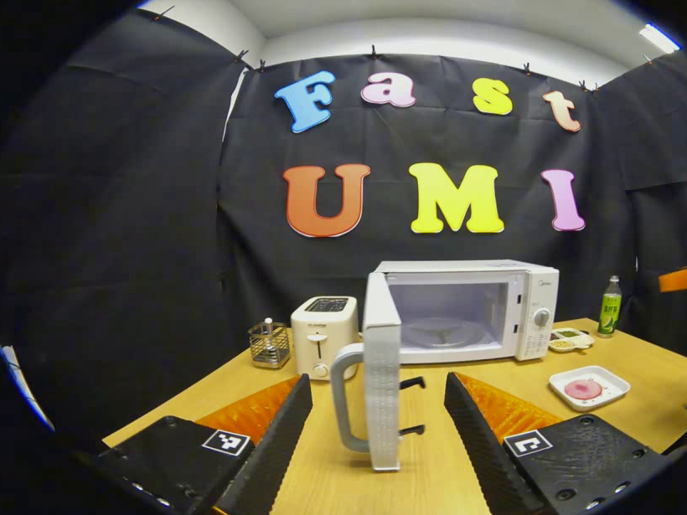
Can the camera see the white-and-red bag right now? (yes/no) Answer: no
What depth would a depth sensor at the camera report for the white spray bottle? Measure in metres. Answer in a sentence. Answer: I don't see any white spray bottle in this image.
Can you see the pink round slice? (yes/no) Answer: yes
